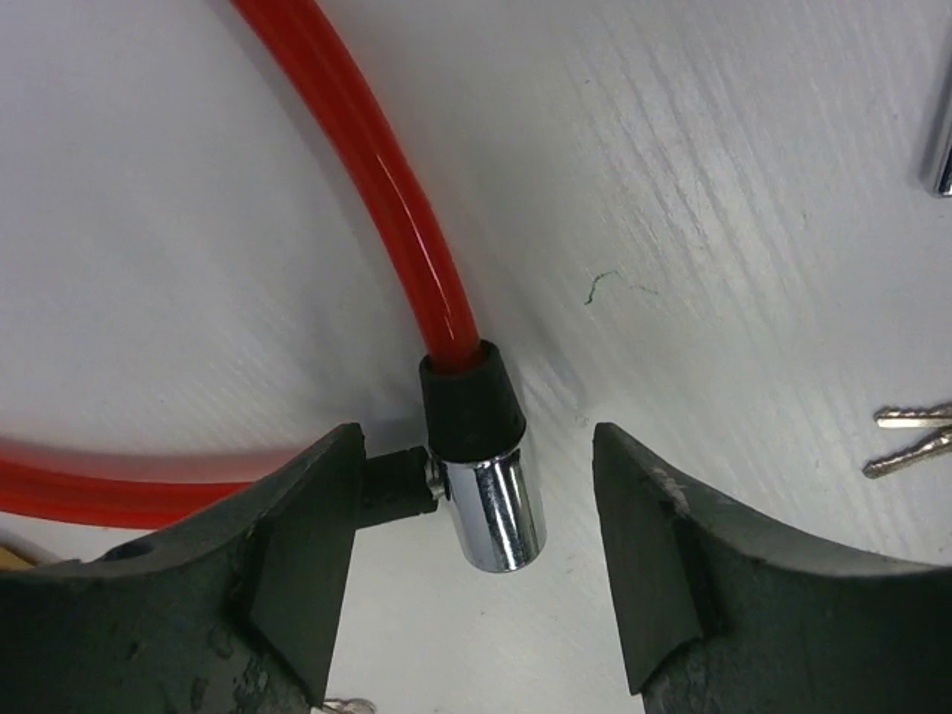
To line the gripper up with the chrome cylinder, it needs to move 0.5 centimeters to the right.
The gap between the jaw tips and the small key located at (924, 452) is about 13.0 centimeters.
